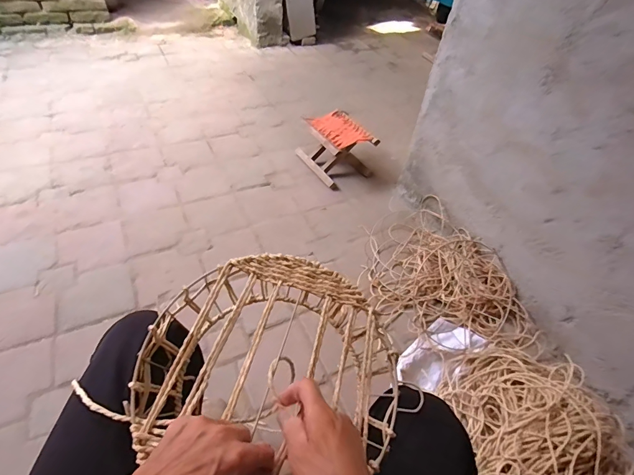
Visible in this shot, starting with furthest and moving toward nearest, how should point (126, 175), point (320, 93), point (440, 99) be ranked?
point (320, 93)
point (126, 175)
point (440, 99)

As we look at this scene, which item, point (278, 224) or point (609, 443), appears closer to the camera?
point (609, 443)

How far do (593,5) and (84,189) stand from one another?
63.48 inches

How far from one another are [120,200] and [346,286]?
1218 mm

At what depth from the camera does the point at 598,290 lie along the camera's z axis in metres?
0.934

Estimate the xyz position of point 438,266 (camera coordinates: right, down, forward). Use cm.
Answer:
(41.7, 9.9, 125.1)

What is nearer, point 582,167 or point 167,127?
point 582,167

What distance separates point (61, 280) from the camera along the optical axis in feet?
3.617

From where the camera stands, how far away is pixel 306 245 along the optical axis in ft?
4.226

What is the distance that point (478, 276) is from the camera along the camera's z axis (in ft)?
3.885

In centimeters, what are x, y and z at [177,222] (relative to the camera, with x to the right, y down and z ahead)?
(-50.0, -5.5, 130.8)

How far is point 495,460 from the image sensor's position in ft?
2.588

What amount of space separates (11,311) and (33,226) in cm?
36.0

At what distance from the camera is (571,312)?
102.5cm

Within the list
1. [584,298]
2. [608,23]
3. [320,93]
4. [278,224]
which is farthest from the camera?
[320,93]

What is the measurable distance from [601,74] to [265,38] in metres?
2.305

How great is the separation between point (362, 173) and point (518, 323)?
851 mm

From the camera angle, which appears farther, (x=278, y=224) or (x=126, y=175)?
(x=126, y=175)

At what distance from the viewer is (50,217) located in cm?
128.6

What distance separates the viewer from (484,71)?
40.33 inches

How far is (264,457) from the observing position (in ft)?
1.107

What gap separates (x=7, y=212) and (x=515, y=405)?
1705 mm

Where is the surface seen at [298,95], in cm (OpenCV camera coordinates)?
(-10.7, -81.7, 210.1)
